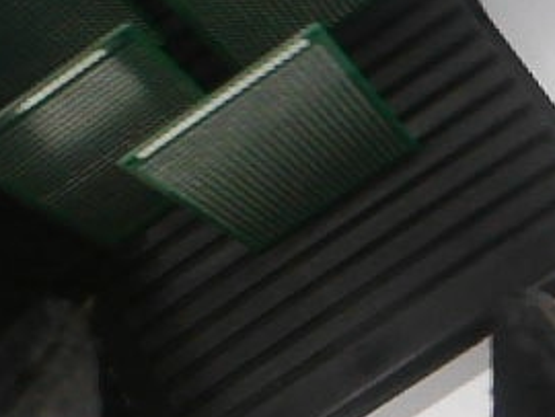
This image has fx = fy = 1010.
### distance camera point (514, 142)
Somewhere near 29.4 centimeters.

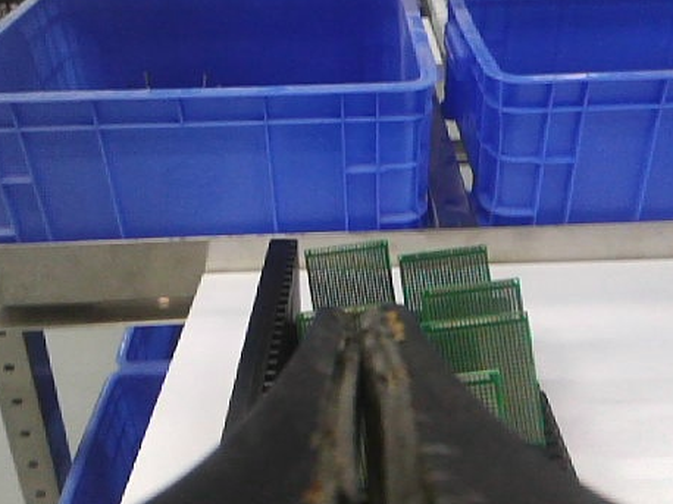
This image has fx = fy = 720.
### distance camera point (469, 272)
Somewhere near 48.0 centimeters.

